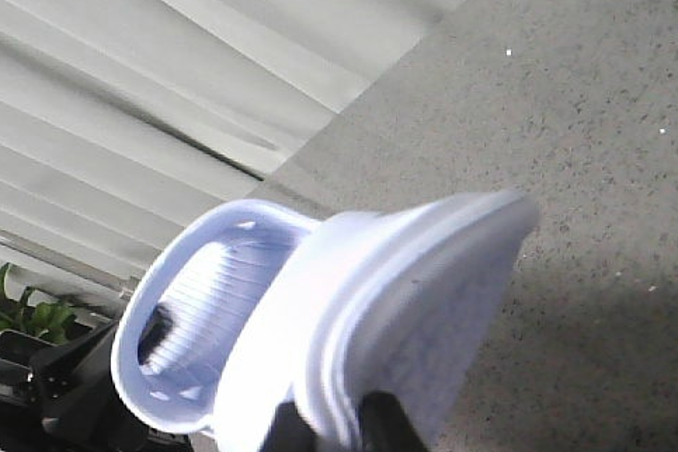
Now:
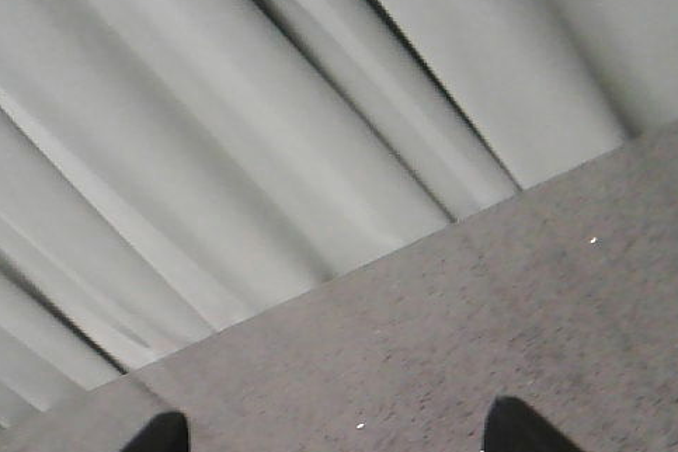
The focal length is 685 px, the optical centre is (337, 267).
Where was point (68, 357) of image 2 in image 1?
[206, 178]
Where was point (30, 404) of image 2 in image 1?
hidden
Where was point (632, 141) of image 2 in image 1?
out of view
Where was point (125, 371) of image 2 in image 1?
[262, 177]
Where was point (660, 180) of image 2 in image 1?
out of view
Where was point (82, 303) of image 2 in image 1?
[202, 121]
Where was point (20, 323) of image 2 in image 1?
[154, 156]
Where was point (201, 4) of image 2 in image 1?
out of view
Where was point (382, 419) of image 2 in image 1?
[533, 137]
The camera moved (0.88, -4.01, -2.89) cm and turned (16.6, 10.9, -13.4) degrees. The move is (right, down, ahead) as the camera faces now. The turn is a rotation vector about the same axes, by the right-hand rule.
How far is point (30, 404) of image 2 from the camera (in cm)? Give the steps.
In image 1: hidden, so can't triangulate
Estimated depth ≈ 117.7 cm
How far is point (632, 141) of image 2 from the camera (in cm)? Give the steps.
In image 1: out of view, so can't triangulate
Estimated depth ≈ 54.3 cm
